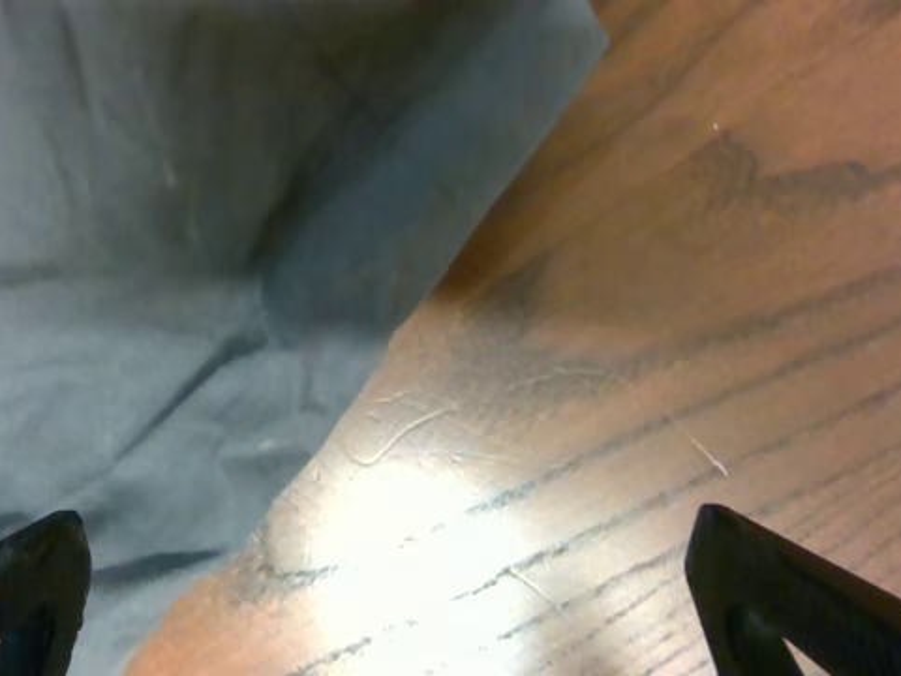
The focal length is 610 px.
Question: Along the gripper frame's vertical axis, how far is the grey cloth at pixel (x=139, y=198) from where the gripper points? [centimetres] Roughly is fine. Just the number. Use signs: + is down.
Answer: -4

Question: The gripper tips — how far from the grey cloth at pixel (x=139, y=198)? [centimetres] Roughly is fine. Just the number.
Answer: 12

